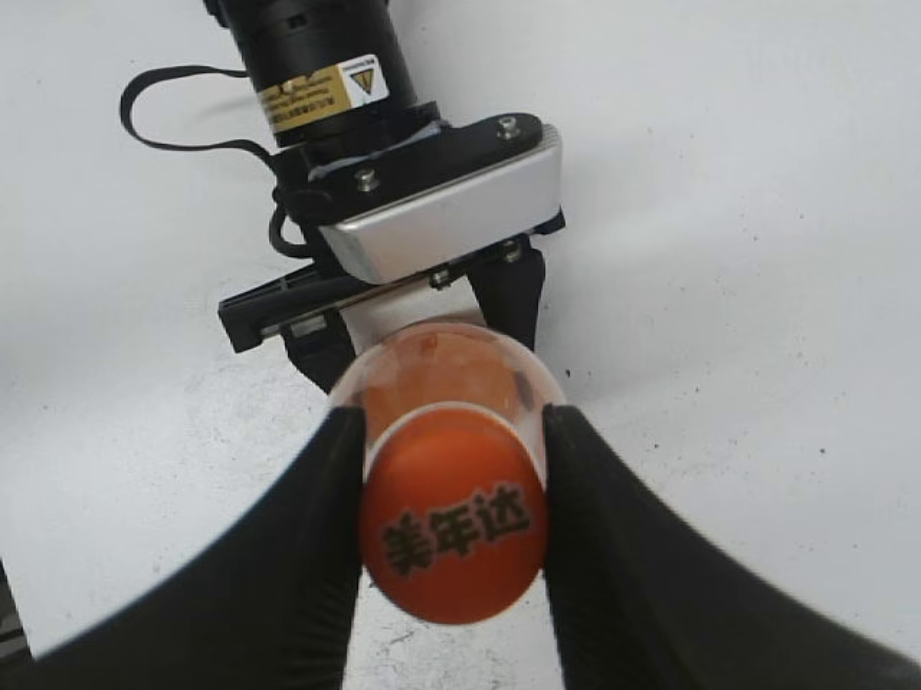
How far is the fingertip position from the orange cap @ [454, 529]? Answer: about 24 mm
